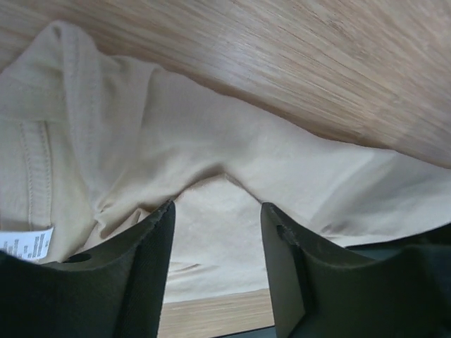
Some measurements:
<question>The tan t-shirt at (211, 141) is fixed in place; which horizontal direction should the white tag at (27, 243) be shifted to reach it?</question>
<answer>right</answer>
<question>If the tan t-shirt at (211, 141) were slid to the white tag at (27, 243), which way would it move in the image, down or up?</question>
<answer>down</answer>
